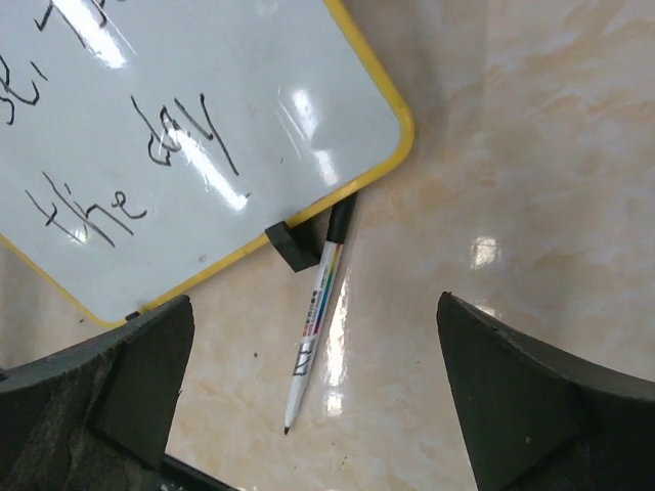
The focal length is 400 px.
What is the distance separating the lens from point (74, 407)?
3.00 inches

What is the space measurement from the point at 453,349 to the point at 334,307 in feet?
0.376

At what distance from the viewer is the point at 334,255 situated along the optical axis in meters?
0.231

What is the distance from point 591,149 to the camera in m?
0.169

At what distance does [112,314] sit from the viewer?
1.033ft

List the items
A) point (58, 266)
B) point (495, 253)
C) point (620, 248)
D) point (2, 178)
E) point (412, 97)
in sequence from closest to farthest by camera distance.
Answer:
1. point (620, 248)
2. point (495, 253)
3. point (412, 97)
4. point (2, 178)
5. point (58, 266)

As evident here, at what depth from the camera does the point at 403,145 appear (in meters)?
0.185

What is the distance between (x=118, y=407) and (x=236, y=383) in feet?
0.649

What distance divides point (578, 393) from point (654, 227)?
0.127 m

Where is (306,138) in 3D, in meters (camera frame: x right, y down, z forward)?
(-0.010, -0.053, 0.194)

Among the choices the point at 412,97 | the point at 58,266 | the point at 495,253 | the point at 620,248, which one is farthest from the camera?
the point at 58,266

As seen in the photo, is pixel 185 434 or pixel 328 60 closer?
pixel 328 60

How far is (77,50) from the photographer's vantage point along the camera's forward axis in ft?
0.655

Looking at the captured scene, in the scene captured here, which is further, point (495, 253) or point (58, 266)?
point (58, 266)

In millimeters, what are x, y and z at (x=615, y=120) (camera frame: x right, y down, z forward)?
(120, -53, 164)

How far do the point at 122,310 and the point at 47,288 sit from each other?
0.641 ft

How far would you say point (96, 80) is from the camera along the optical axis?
20.6cm

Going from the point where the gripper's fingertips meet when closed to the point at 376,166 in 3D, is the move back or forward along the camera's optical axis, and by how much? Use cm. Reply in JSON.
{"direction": "forward", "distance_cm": 4.4}

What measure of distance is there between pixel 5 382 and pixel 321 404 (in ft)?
0.633

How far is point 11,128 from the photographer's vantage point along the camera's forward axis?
9.36 inches

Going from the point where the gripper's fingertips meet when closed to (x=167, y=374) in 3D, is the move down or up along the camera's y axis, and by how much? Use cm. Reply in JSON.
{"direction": "down", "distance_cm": 1.8}

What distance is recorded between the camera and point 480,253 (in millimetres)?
193

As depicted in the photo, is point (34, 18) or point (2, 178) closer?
point (34, 18)

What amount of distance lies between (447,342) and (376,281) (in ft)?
0.290

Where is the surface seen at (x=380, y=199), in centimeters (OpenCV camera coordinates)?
(2.9, -2.7, 22.2)

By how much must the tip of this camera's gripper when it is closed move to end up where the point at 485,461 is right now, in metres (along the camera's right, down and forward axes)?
(0.045, 0.035, -0.046)

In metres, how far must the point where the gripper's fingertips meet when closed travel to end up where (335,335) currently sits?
0.094
